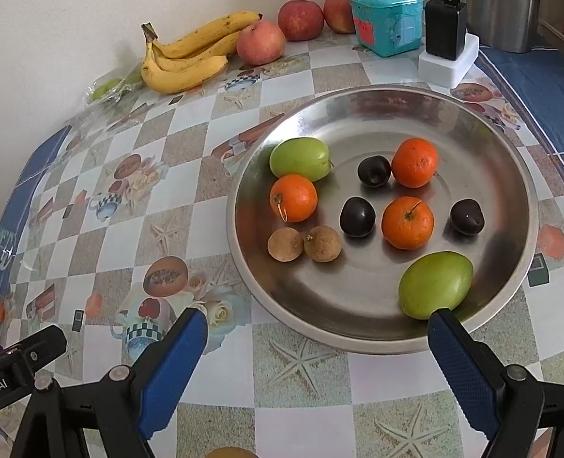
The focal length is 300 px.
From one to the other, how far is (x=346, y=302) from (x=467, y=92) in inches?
10.41

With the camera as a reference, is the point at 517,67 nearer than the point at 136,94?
Yes

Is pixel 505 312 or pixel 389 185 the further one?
pixel 389 185

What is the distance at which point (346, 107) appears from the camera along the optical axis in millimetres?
258

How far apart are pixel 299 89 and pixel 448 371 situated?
0.33m

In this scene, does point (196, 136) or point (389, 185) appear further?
point (196, 136)

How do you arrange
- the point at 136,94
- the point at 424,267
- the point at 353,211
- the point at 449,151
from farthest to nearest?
the point at 136,94
the point at 449,151
the point at 353,211
the point at 424,267

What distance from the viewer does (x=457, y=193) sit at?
0.20 m

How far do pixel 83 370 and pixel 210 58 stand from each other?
0.44m

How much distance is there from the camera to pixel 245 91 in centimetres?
35.5

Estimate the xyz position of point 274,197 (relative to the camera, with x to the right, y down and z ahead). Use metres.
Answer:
(-0.006, -0.023, 0.220)

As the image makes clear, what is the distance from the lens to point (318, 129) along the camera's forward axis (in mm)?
265

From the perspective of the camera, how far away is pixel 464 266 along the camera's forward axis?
0.15 meters

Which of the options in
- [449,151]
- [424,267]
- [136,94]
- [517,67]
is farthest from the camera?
[136,94]

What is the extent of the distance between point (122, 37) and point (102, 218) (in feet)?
1.31

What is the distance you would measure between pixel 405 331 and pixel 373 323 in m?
0.02

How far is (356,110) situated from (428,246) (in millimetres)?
145

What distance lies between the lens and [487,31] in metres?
0.28

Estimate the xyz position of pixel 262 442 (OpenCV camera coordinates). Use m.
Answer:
(-0.017, 0.141, 0.160)

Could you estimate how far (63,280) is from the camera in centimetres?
30.2

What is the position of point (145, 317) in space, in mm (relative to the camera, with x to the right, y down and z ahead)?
(-122, 77, 235)

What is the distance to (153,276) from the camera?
0.26 m

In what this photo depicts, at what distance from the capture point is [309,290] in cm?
20.3
